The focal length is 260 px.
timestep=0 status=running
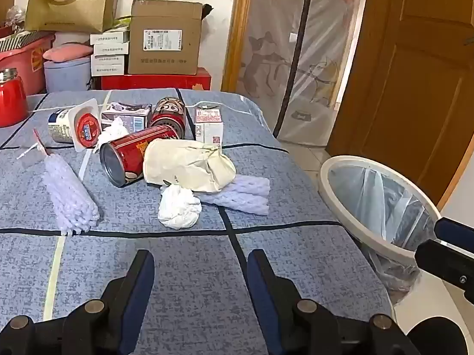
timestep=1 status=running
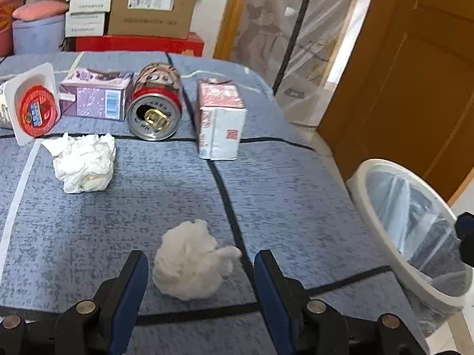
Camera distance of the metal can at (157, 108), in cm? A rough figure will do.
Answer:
22 cm
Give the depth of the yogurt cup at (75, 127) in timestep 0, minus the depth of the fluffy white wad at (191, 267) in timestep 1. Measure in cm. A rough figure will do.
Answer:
19 cm
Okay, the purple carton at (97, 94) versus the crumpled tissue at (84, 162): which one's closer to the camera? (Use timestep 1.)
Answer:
the crumpled tissue
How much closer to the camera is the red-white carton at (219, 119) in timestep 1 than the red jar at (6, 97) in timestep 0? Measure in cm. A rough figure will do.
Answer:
15 cm
